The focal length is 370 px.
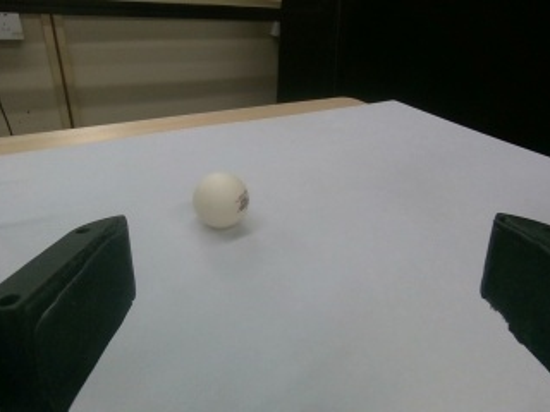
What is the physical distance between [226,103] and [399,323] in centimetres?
164.6

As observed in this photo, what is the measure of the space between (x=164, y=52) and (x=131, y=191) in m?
1.35

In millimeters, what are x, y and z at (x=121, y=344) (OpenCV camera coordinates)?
(-76, 68, 182)

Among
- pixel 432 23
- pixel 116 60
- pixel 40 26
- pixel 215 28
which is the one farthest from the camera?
pixel 215 28

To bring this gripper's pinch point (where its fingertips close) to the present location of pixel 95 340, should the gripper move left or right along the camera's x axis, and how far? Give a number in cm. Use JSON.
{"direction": "left", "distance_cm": 4.2}

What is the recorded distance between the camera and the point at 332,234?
28.1 cm

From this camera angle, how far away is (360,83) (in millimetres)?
1317

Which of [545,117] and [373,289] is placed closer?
[373,289]

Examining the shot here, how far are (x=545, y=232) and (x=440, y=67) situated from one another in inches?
43.05

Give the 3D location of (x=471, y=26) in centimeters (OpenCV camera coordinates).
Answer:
(48.5, -44.4, 92.2)

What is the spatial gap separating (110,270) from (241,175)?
10.78 inches

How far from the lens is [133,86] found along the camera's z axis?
1.46 meters

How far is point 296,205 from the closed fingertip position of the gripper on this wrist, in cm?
19.7

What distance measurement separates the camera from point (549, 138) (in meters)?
0.81

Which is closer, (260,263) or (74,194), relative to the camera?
(260,263)

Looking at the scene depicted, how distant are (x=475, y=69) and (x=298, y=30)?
2.173 feet

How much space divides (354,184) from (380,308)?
0.15m

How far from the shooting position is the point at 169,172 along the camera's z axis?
1.099ft

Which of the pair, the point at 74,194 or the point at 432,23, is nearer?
the point at 74,194

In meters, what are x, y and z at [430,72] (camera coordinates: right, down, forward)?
(0.436, -0.374, 1.048)

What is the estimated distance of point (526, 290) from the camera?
71 mm

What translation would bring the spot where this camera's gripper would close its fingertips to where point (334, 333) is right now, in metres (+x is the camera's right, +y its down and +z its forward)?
(0.024, 0.062, 0.089)

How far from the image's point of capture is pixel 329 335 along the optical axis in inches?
7.90

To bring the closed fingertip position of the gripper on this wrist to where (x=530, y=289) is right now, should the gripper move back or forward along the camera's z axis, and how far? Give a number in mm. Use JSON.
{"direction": "back", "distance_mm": 43}

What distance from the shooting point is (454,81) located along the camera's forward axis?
3.244 feet

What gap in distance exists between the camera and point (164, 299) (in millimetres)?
210

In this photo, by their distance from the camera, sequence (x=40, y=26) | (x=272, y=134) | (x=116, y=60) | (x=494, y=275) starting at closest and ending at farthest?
(x=494, y=275) < (x=272, y=134) < (x=40, y=26) < (x=116, y=60)
